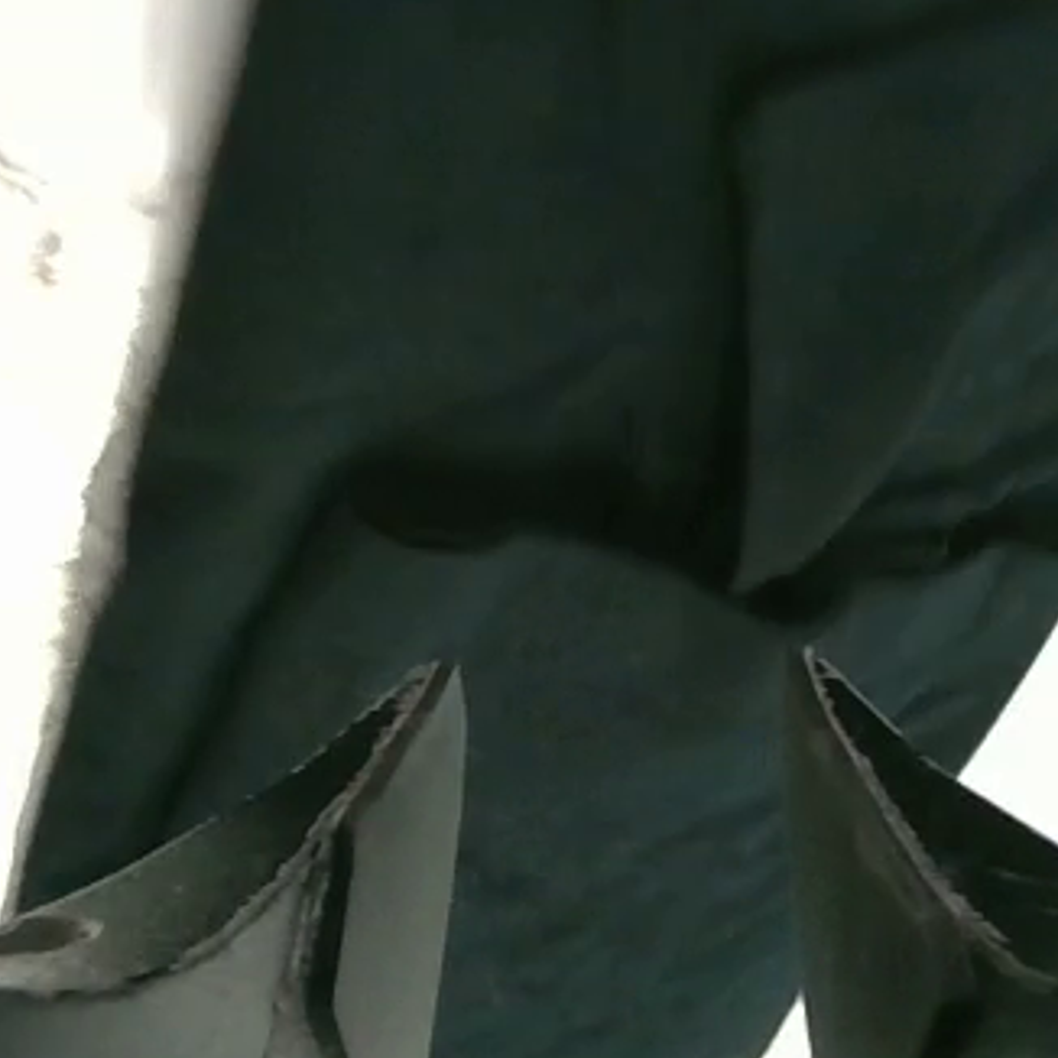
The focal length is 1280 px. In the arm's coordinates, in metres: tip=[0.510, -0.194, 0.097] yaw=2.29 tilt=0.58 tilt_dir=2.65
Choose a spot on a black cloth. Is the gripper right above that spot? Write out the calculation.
Black cloth: at (774, 150)
Going straight down, the gripper lands at: (370, 377)
Gap right in the picture: about 0.069 m
Gap up in the picture: about 0.024 m
Picture right, in the arm's axes = (cos(yaw), sin(yaw)) = (cos(2.29), sin(2.29)) = (-0.659, 0.752)
Picture up, in the arm's axes = (-sin(yaw), cos(yaw)) = (-0.752, -0.659)
Move = gap right * picture right + gap up * picture up = 0.069 * (-0.659, 0.752) + 0.024 * (-0.752, -0.659) = (-0.064, 0.036) m
Goal = tip + move = (0.510, -0.194) + (-0.064, 0.036) = (0.446, -0.158) m
Distance to move = sqrt((-0.064)^2 + 0.036^2) = 0.073 m
Lined up (within 0.02 m)? 0.073 >= 0.02, so no
